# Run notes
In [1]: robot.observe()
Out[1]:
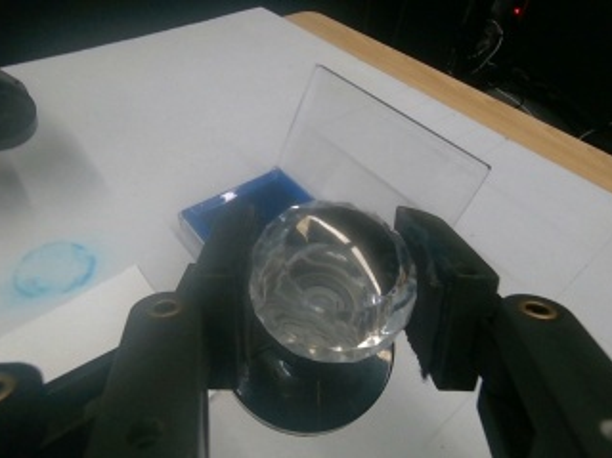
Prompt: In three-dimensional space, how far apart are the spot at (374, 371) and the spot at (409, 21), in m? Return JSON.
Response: {"value_m": 1.53}

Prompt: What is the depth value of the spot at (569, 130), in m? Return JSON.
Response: {"value_m": 1.65}

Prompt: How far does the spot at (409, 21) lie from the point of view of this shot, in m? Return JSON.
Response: {"value_m": 1.40}

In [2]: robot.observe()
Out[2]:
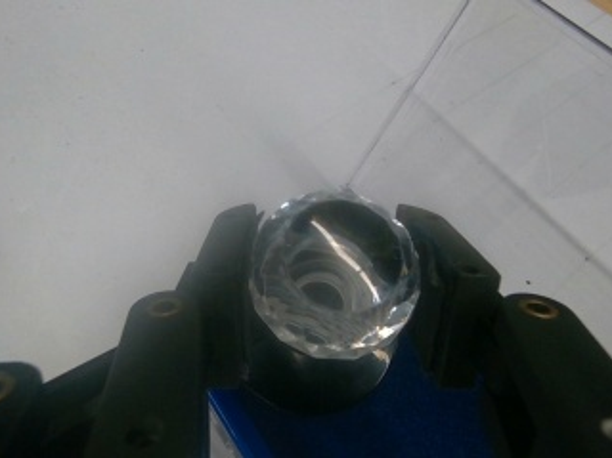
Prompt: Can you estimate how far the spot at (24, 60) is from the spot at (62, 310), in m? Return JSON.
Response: {"value_m": 0.14}

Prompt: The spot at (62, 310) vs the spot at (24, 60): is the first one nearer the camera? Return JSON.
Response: {"value": true}

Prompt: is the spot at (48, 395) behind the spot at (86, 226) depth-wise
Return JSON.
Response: {"value": false}

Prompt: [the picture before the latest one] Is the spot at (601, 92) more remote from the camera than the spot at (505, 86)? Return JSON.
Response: {"value": false}

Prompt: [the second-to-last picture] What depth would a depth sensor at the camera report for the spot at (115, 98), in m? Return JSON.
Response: {"value_m": 0.40}

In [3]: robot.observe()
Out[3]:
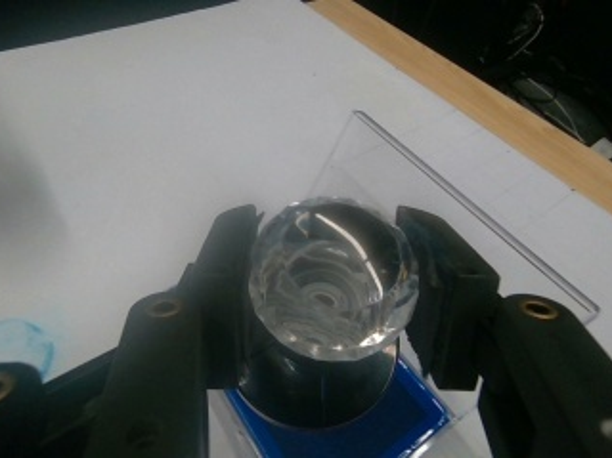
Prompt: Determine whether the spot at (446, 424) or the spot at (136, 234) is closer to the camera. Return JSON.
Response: {"value": "spot at (446, 424)"}

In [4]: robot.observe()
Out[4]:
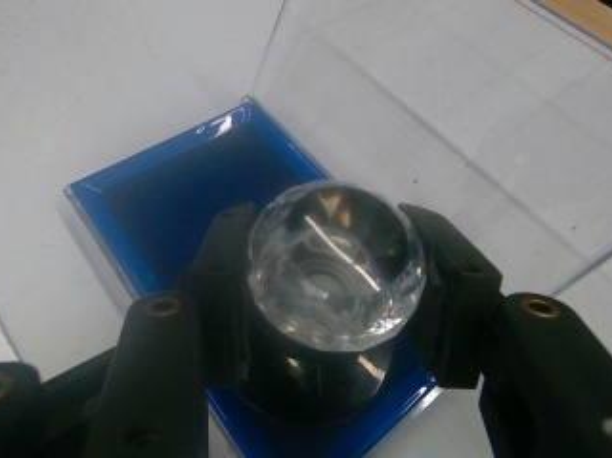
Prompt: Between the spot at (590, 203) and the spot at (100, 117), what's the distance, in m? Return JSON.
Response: {"value_m": 0.23}

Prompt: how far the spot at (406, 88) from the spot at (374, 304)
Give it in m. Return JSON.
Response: {"value_m": 0.18}

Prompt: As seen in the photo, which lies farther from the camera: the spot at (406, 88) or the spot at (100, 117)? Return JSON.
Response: {"value": "spot at (406, 88)"}

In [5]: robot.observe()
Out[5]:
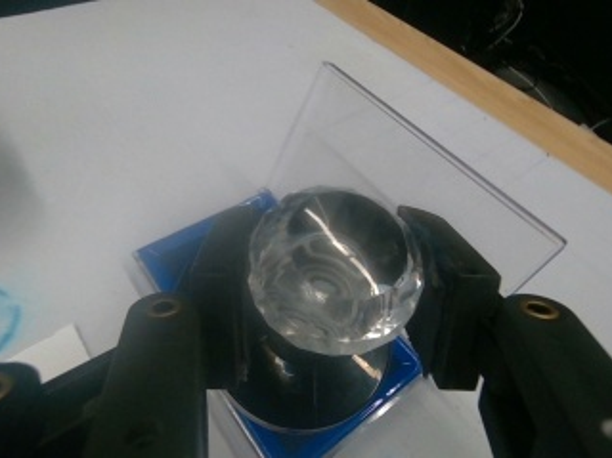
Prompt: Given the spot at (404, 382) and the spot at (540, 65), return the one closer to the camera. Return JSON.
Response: {"value": "spot at (404, 382)"}

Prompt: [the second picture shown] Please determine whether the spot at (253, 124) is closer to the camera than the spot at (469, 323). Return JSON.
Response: {"value": false}

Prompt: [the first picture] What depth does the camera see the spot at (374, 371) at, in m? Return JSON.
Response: {"value_m": 0.10}

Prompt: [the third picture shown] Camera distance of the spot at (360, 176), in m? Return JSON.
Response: {"value_m": 0.22}

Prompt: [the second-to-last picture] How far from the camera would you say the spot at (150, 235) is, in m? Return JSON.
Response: {"value_m": 0.15}

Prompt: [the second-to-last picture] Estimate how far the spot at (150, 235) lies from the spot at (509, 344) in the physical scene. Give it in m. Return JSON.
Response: {"value_m": 0.12}

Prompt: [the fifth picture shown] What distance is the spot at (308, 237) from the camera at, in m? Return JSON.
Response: {"value_m": 0.08}

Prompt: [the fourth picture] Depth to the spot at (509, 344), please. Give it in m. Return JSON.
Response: {"value_m": 0.07}

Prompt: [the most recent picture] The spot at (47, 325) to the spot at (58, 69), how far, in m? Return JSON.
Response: {"value_m": 0.23}

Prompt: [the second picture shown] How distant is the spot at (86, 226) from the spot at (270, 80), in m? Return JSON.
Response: {"value_m": 0.11}

